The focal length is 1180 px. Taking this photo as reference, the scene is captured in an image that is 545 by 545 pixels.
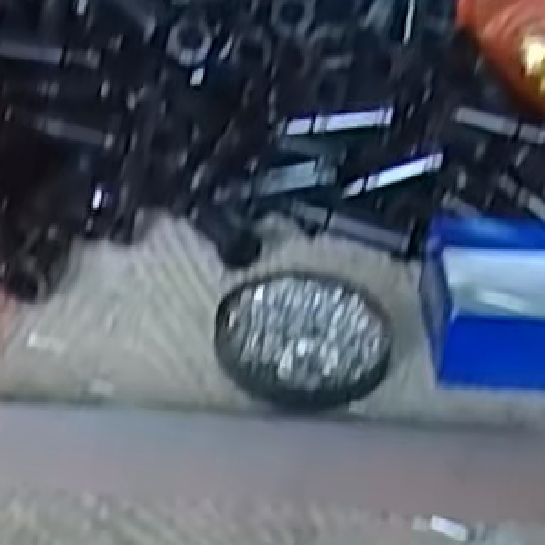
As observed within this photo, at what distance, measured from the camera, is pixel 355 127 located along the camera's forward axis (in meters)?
0.653

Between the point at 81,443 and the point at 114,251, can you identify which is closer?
the point at 81,443

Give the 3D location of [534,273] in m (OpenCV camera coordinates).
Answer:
(0.131, 0.000, 0.599)

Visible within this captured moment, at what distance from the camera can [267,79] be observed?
675 millimetres

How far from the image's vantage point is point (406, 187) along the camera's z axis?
2.216 feet

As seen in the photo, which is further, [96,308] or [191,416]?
[96,308]

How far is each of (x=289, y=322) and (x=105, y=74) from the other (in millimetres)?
186

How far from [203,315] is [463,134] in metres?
0.198

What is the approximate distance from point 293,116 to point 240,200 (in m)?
0.056

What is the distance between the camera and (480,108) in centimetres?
72.6

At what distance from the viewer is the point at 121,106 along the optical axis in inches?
25.72

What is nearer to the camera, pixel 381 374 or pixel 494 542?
pixel 494 542

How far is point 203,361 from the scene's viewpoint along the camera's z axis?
0.576 m

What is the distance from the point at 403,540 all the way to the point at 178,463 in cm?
10.0

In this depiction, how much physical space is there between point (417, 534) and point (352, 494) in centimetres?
3.2

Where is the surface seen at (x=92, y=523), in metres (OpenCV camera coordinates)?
(-0.075, 0.104, 0.490)

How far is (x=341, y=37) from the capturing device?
2.294ft

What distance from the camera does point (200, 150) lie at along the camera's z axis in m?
0.652

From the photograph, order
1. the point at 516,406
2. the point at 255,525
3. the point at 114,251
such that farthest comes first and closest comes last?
the point at 114,251 → the point at 516,406 → the point at 255,525

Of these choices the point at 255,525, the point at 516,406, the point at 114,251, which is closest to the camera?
the point at 255,525

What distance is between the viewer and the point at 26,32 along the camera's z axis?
2.176ft

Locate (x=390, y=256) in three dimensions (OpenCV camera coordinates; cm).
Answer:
(6.5, -0.9, 65.2)

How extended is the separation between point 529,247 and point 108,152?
0.231m
